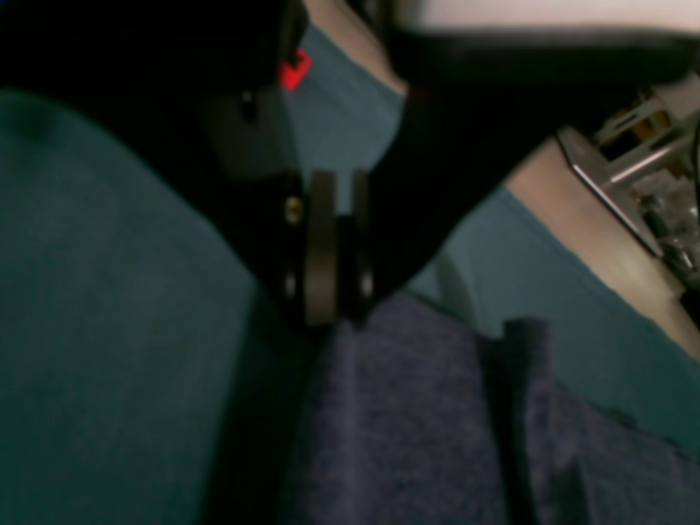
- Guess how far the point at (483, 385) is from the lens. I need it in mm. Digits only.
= 146
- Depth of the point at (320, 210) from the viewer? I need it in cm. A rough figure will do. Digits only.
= 10
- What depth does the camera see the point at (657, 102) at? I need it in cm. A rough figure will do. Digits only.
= 91
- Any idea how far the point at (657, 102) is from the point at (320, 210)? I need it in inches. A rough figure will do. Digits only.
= 45
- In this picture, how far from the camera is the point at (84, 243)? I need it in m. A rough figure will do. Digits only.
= 0.08
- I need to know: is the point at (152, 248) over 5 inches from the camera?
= No.
